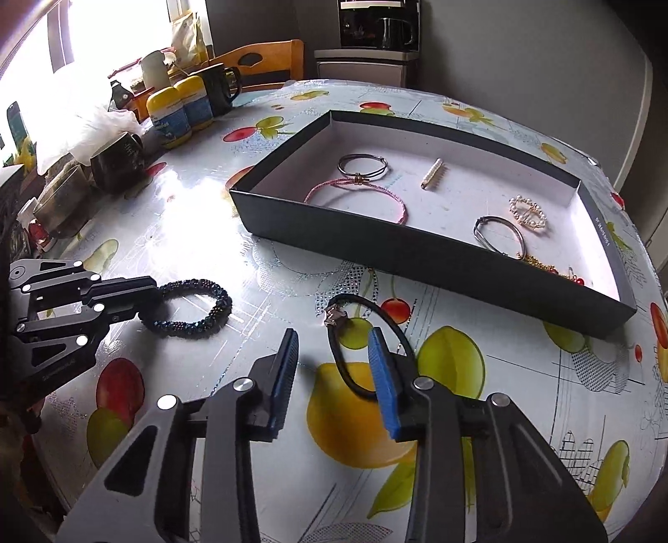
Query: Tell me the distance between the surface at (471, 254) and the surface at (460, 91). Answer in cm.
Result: about 135.1 cm
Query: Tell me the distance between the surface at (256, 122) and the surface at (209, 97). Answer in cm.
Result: about 15.7 cm
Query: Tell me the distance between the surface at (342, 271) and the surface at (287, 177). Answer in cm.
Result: about 10.5 cm
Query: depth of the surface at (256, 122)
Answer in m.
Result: about 0.357 m
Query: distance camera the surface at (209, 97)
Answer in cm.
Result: about 37.7 cm
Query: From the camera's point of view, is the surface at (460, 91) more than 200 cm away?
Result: no
